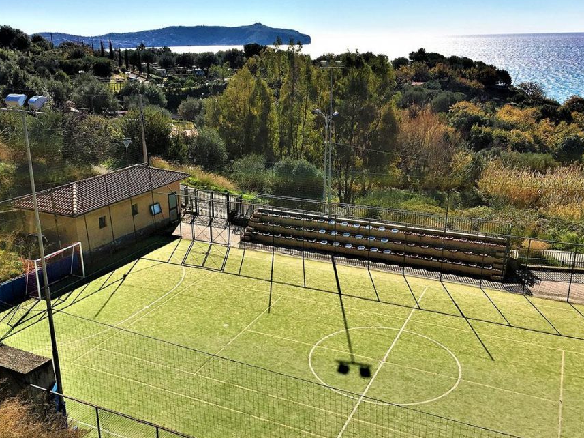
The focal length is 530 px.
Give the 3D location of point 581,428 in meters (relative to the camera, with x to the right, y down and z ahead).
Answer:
(6.94, 5.03, 12.83)

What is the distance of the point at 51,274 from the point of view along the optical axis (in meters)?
20.9

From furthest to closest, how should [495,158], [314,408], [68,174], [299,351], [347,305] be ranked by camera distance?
[495,158] > [68,174] > [347,305] > [299,351] > [314,408]

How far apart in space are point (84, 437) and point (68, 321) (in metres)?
6.48

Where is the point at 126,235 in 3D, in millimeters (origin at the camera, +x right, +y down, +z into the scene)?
(-7947, 767, 25081)

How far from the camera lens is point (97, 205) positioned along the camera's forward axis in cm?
2292

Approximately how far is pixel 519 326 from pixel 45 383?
14.6 meters

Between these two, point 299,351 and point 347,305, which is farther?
point 347,305

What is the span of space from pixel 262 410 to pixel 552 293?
13177 mm

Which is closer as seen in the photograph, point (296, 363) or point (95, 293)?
point (296, 363)

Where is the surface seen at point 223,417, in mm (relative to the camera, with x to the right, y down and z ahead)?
(-1691, 4863, 12828)

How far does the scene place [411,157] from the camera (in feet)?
124

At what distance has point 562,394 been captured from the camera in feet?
46.5

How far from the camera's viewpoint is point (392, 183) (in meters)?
34.8

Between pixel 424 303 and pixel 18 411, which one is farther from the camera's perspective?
pixel 424 303

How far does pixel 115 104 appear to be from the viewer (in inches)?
2184

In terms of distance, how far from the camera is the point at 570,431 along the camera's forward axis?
12.7 m

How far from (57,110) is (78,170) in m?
11.0

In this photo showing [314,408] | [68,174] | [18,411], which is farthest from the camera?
[68,174]

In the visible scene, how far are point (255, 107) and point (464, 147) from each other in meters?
17.2

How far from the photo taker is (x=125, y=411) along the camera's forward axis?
42.5 ft

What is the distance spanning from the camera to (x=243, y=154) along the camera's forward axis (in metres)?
39.9

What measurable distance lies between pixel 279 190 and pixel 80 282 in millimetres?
14310
